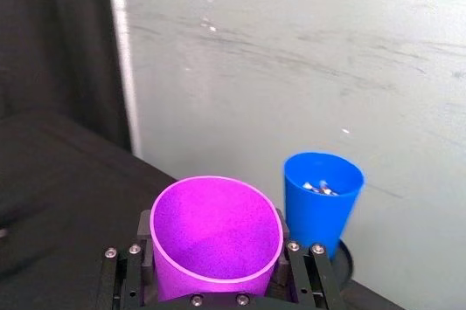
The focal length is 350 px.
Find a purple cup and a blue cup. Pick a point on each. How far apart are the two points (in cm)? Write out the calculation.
Purple cup: pixel (218, 238), depth ≈ 16.9 cm
Blue cup: pixel (321, 198), depth ≈ 26.1 cm
Gap across the image ≈ 8.7 cm
Depth gap = 26.1 − 16.9 = 9.2 cm
Distance = √(gap across the image² + depth gap²) = √(8.7² + 9.2²) = 12.7 cm
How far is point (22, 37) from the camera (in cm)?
78.3
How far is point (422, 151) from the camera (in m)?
0.530
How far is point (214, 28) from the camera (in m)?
0.752
